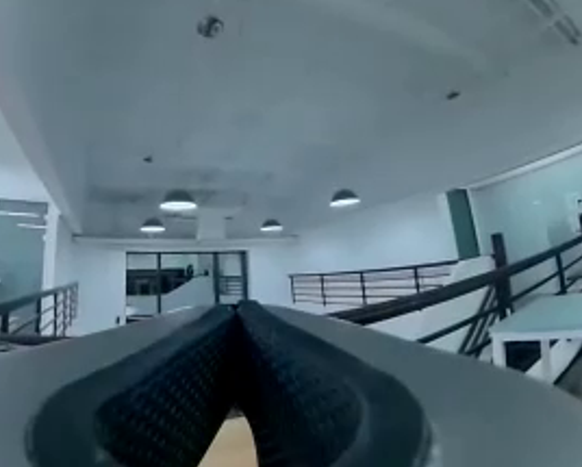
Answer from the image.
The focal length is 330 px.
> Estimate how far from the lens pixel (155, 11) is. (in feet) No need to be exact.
Roughly 8 feet
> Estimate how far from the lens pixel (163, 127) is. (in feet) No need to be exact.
Roughly 15 feet
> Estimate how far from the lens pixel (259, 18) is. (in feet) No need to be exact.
Roughly 9 feet
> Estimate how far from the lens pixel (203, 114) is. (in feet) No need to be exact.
Roughly 14 feet
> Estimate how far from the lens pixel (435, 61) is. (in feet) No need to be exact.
Roughly 13 feet
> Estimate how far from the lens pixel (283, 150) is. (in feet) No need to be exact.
Roughly 20 feet
